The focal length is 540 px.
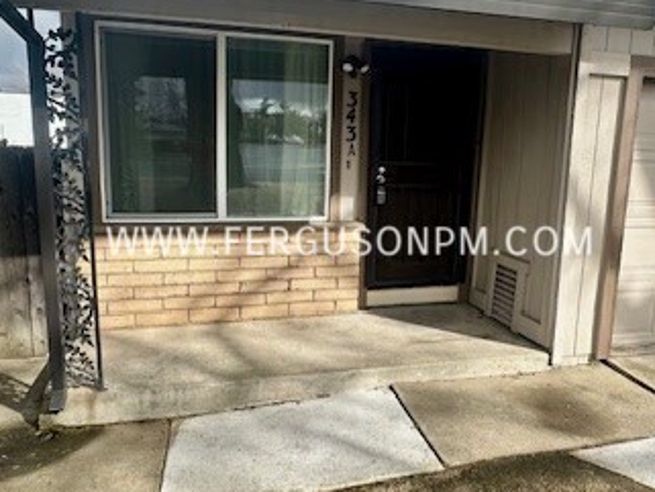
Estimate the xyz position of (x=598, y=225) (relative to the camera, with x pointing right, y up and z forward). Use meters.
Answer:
(1.88, 0.14, 3.64)

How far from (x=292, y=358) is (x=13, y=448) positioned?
158 centimetres

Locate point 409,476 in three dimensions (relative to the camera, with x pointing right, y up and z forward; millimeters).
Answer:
(388, -1076, 2541)

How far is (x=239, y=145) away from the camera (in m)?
4.13

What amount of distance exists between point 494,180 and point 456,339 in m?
1.39

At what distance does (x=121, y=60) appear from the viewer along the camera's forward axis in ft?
12.6

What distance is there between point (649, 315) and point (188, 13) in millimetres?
3856

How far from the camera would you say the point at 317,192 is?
436cm

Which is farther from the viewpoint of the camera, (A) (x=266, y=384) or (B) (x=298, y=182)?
(B) (x=298, y=182)

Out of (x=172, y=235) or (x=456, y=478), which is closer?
(x=456, y=478)

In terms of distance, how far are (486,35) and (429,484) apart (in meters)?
2.44

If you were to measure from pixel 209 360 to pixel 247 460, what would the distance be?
97cm

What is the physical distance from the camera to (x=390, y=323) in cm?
427

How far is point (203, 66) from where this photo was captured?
156 inches

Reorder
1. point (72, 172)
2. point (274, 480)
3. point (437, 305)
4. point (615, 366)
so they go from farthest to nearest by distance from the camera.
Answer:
point (437, 305), point (615, 366), point (72, 172), point (274, 480)

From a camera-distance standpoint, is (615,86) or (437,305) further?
(437,305)

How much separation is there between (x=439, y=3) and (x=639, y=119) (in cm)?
202

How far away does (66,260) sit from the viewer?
301 cm

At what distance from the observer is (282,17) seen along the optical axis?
2695 millimetres

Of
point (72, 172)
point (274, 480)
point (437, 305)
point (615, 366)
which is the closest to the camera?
point (274, 480)

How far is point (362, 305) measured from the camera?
4.55 metres

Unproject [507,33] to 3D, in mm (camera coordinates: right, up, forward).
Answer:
(1076, 1270, 3134)

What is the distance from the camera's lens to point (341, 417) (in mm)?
3084
